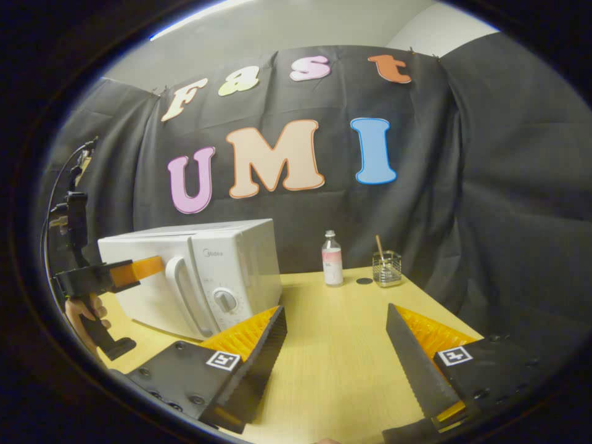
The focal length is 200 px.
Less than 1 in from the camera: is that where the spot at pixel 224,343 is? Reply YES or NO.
NO.
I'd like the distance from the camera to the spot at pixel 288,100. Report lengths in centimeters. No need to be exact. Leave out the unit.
68
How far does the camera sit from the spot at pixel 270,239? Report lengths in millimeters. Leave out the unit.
495
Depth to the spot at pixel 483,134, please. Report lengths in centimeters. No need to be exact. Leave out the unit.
44
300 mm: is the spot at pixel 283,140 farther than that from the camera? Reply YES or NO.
YES.
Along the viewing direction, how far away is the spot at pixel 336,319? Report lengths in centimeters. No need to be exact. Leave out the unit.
38
